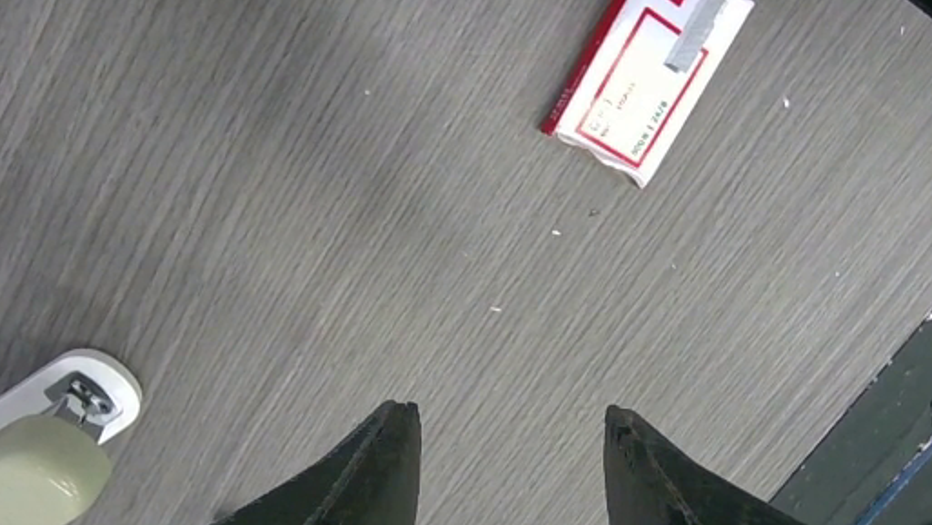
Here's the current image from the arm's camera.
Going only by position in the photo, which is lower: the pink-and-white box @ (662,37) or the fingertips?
In the photo, the fingertips appear lower than the pink-and-white box @ (662,37).
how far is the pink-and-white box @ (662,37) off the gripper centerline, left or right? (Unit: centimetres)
Measured sideways from the fingers, the position of the pink-and-white box @ (662,37) is 4.7 cm to the right.
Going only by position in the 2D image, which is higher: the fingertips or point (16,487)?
The fingertips are higher in the 2D image.
